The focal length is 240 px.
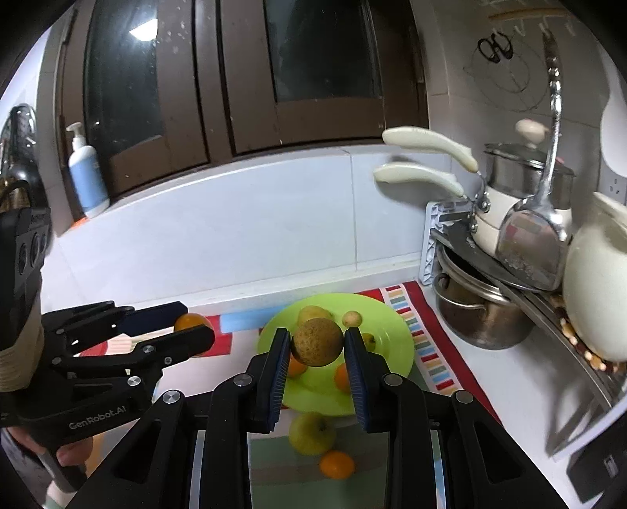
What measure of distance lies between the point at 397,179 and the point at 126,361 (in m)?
0.345

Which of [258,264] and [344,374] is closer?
[344,374]

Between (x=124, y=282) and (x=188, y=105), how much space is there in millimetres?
340

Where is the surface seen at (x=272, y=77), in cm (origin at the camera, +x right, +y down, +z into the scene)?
(-7.2, -30.7, 29.3)

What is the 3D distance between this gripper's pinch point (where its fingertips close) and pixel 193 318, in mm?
96

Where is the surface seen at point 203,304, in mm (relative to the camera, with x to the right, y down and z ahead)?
(-200, 64, 390)

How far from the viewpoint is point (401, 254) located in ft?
1.398

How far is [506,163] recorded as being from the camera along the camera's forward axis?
8.03 inches

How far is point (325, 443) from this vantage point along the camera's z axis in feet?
0.628

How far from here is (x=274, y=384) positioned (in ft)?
0.250

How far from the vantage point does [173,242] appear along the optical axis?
339mm

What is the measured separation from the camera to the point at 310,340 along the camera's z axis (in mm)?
115

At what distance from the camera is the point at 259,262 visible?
386 millimetres

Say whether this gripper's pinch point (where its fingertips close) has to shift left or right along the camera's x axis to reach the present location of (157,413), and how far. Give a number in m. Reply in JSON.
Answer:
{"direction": "left", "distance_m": 0.049}

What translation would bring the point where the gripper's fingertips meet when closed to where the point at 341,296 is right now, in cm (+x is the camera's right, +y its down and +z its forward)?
(4.0, 1.1, 27.7)

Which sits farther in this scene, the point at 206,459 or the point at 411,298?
the point at 411,298

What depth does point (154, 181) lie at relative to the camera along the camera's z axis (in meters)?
0.339

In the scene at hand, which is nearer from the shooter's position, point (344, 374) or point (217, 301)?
point (344, 374)

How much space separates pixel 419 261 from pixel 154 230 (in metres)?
0.469

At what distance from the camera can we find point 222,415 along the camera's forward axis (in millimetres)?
56

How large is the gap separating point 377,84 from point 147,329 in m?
0.472

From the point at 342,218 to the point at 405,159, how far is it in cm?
14.0

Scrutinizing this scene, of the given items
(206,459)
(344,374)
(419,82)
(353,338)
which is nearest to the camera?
(206,459)

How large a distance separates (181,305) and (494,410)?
36.4 cm

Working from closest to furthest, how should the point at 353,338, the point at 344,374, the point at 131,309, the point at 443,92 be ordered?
the point at 353,338 → the point at 131,309 → the point at 344,374 → the point at 443,92

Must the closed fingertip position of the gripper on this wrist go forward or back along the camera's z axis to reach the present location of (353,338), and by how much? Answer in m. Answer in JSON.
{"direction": "back", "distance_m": 0.021}

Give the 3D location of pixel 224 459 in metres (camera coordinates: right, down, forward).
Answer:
(-0.022, 0.045, 0.041)
